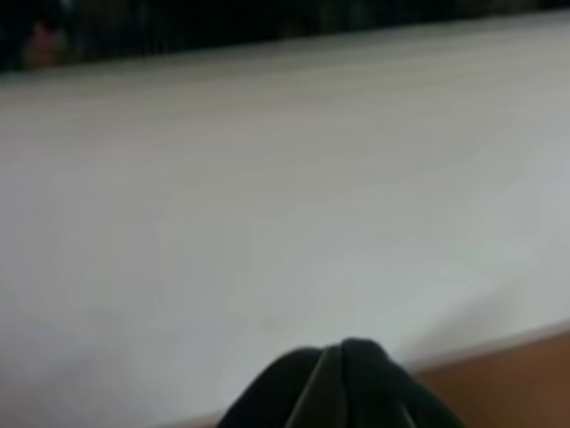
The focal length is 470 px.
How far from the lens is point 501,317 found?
1.833 feet

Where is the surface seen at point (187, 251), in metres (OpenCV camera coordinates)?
(-0.087, 0.034, 0.446)

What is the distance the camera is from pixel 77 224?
0.42m

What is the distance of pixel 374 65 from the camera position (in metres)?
0.38

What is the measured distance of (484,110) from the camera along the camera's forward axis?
0.41m

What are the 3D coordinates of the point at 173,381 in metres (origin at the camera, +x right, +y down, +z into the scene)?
(-0.116, 0.178, 0.523)

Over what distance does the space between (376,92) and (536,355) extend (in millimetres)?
401

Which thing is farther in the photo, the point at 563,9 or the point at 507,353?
the point at 507,353

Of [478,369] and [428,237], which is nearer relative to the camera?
[428,237]

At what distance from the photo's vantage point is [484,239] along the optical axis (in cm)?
49.2

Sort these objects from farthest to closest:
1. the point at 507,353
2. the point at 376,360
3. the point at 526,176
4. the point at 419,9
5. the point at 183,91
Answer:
the point at 507,353 → the point at 526,176 → the point at 419,9 → the point at 183,91 → the point at 376,360

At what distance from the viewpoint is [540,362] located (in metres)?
0.54

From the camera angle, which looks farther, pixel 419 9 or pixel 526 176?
pixel 526 176

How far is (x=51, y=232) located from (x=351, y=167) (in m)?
0.26

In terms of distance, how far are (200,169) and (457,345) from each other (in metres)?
0.39

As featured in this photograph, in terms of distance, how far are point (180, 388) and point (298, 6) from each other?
0.41 metres

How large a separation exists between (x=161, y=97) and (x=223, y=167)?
74 mm

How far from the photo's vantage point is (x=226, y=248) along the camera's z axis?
1.476ft

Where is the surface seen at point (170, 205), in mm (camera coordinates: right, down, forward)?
(-96, -8, 421)

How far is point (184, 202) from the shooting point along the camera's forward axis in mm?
421

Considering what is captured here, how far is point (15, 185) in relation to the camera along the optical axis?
15.57 inches

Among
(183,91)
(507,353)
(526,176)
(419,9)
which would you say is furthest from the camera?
(507,353)

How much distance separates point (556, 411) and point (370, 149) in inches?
14.34
